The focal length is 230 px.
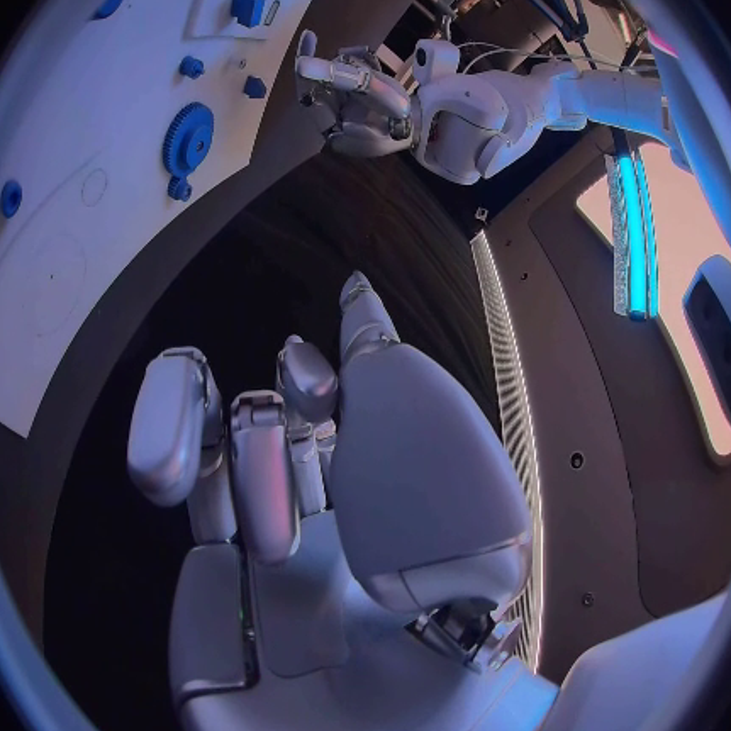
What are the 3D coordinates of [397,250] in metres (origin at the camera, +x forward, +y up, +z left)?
(1.298, 0.551, -0.192)

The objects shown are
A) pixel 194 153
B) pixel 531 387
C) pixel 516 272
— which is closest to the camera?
pixel 194 153

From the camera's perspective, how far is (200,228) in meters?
0.288

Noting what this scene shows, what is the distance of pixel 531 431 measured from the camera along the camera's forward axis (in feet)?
4.276

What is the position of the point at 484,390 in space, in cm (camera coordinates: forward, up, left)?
(148.7, -14.0, -83.5)

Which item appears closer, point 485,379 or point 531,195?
point 485,379

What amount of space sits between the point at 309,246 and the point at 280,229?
12.5cm

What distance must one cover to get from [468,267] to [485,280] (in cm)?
22.6

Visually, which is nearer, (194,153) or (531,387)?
(194,153)

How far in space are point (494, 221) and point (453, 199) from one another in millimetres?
594

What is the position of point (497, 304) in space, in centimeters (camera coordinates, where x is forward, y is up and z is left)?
(198.4, 47.8, -127.9)

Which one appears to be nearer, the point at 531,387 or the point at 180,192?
the point at 180,192

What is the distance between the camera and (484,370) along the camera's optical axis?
1590 mm

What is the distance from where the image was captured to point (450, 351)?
51.84 inches

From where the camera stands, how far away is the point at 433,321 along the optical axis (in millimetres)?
1300

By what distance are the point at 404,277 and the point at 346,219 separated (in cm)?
40.4

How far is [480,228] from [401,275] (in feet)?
6.921

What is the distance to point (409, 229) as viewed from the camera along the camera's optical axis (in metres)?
1.519

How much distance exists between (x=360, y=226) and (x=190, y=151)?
1077 mm

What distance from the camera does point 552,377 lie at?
1.309 metres

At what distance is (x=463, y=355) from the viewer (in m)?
1.427

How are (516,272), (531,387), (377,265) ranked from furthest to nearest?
(516,272) → (531,387) → (377,265)

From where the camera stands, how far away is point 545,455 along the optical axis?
1161mm
